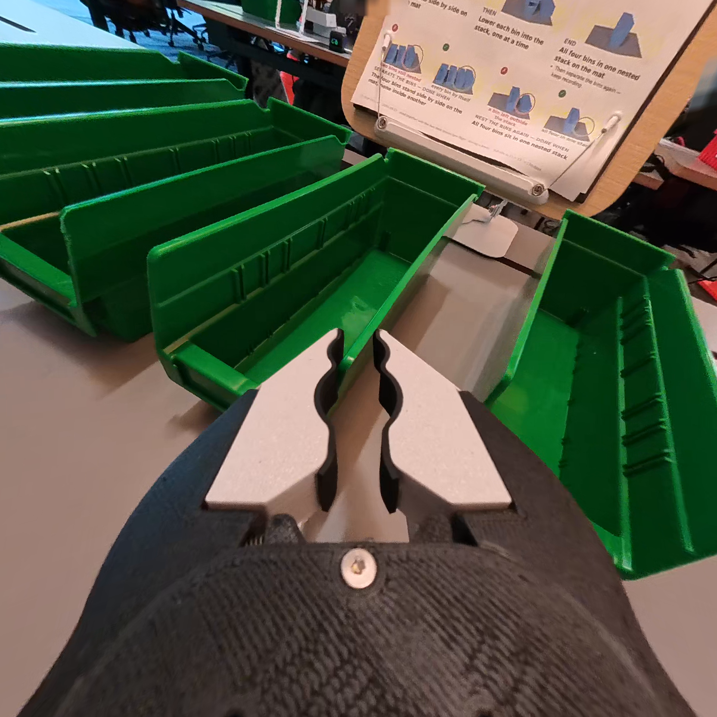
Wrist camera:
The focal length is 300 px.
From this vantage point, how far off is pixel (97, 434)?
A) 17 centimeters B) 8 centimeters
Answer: A
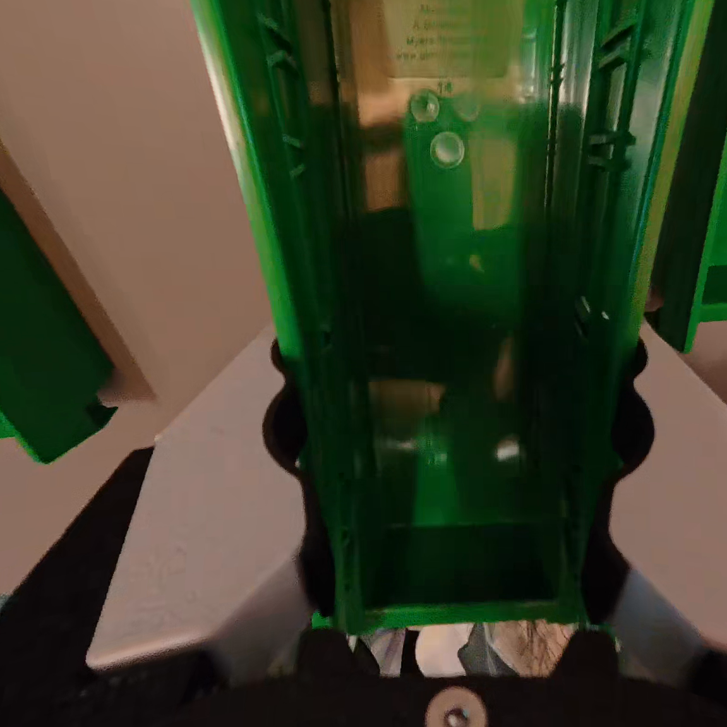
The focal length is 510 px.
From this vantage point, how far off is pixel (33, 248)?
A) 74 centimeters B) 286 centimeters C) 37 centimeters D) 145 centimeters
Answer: C
